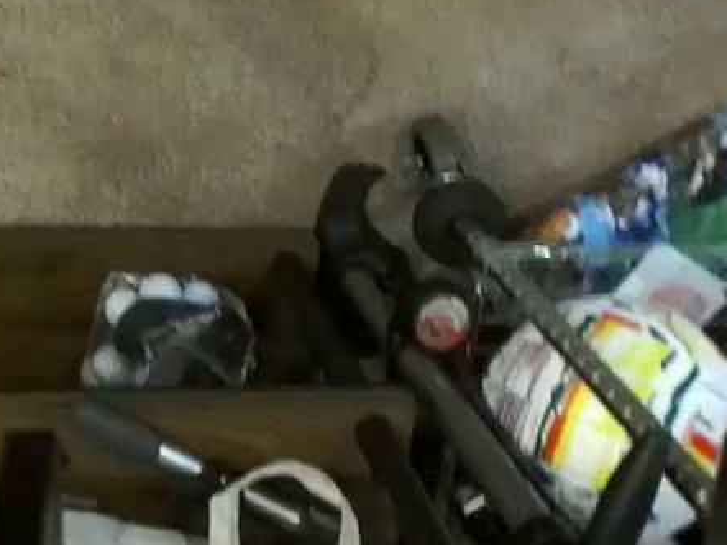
What is the true 3D distance from point <56, 17> to point <509, 169> in m? Answer in JSON. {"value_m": 0.320}
Find the distance between point <12, 288> and point <296, 174>. Answer in m. Answer in JSON. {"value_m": 0.205}
how far between point <36, 110> and point <594, 166>
Answer in m. Answer in JSON. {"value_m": 0.380}
